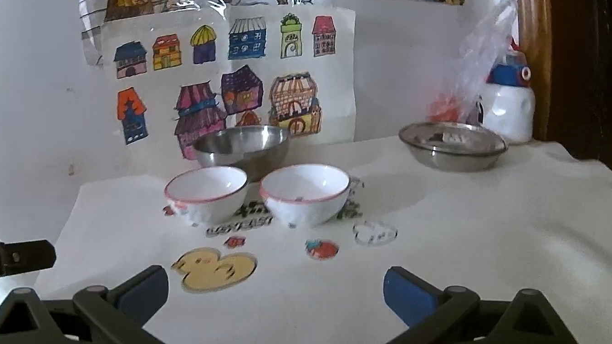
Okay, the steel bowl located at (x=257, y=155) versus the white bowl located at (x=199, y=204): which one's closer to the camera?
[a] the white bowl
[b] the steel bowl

[a]

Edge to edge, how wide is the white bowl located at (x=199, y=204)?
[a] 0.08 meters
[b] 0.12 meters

[a]

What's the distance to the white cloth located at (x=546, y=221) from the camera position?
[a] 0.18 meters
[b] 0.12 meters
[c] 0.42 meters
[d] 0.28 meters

[d]

